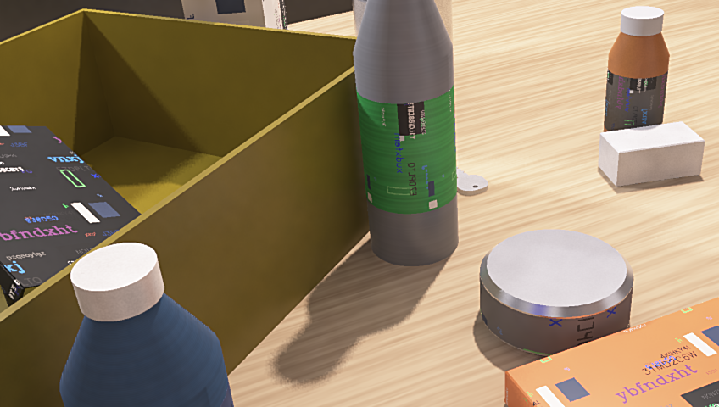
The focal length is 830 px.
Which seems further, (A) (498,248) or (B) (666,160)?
(B) (666,160)

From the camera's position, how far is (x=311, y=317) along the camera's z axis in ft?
1.66

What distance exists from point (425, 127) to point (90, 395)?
26.7 cm

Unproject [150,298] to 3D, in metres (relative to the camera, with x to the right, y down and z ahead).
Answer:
(-0.073, 0.033, 0.291)

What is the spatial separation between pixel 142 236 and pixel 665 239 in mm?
341

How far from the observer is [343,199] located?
1.785ft

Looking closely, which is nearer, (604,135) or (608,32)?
(604,135)

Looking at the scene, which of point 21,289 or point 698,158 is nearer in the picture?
point 21,289

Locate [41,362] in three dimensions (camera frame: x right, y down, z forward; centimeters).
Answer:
(-13.2, 6.6, 34.5)

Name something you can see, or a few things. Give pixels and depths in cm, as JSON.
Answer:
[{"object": "can", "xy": [554, 291], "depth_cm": 44.9}, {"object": "block", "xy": [650, 153], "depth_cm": 59.9}, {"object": "key", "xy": [470, 183], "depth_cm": 62.5}, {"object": "bottle", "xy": [637, 71], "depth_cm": 61.7}]

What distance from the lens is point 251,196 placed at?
453 millimetres

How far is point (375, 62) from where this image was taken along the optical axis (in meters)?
0.48

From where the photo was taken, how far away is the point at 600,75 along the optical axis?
793mm

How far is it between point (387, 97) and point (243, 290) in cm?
13.9

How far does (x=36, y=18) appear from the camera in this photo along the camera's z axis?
0.90m

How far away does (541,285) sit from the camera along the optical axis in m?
0.46

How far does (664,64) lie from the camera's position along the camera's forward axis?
61.9cm

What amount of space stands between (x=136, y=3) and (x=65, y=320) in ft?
2.15
